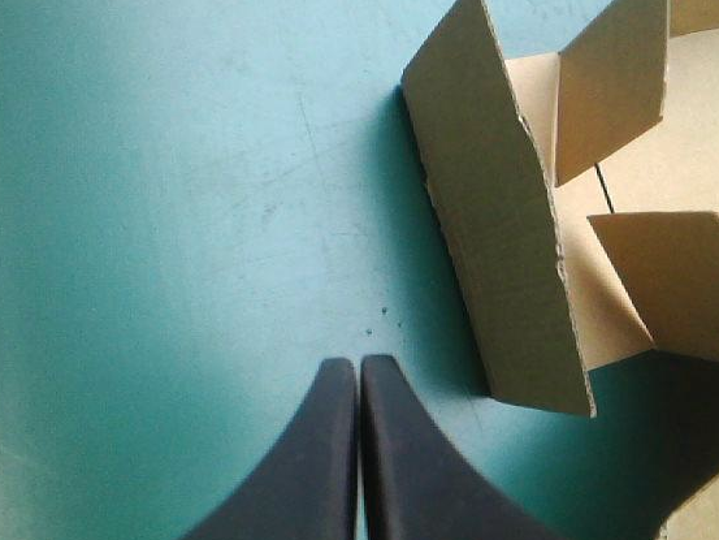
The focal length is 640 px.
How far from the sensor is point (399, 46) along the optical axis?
35.8 cm

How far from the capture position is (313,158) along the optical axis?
1.099 ft

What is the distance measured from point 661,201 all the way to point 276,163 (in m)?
0.228

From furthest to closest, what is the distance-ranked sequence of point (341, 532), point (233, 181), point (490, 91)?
point (233, 181)
point (490, 91)
point (341, 532)

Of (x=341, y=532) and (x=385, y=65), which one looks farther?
(x=385, y=65)

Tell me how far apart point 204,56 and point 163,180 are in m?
0.071

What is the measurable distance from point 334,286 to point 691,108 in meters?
0.254

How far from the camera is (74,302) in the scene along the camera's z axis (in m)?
0.296

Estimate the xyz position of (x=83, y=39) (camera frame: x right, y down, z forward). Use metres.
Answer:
(-0.137, -0.115, 0.316)

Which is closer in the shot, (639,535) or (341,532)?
(341,532)

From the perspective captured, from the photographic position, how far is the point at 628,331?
36.2 centimetres

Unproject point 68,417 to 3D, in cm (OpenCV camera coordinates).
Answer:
(-12.8, 6.4, 28.8)

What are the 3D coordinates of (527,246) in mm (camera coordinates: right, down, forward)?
(70, -10, 271)

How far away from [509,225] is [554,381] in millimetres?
69

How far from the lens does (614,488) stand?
34.5cm

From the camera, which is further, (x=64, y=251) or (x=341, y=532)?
(x=64, y=251)

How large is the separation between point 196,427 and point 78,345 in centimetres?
6.5

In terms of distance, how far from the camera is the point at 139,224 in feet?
1.011

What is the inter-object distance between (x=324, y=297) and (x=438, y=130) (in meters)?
0.101

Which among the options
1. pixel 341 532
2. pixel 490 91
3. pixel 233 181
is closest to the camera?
pixel 341 532

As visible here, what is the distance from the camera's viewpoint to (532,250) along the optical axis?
26.8 centimetres

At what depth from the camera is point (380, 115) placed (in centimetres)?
34.8

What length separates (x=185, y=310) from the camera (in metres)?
0.307
